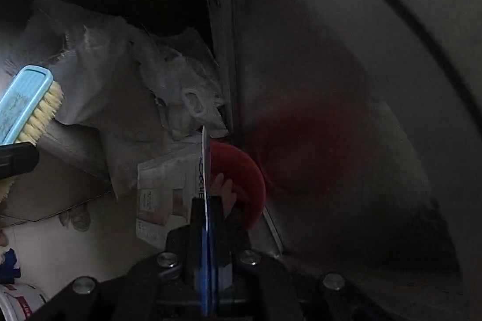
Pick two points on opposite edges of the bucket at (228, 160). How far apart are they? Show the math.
Physical size ≈ 18.4 cm
Opposite edges: (215, 141), (261, 212)
Apparent size = √((261 − 215)² + (212 − 141)²) = 85 px
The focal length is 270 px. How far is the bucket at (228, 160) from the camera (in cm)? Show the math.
Distance from the camera = focal length × physical size ÷ apparent size = 270 × 18.4 ÷ 85 = 58.4 cm
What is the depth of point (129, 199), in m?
0.815
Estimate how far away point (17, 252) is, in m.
0.781
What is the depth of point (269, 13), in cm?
19.2
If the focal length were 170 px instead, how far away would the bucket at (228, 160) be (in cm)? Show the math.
Distance from the camera = focal length × physical size ÷ apparent size = 170 × 18.4 ÷ 85 = 36.8 cm
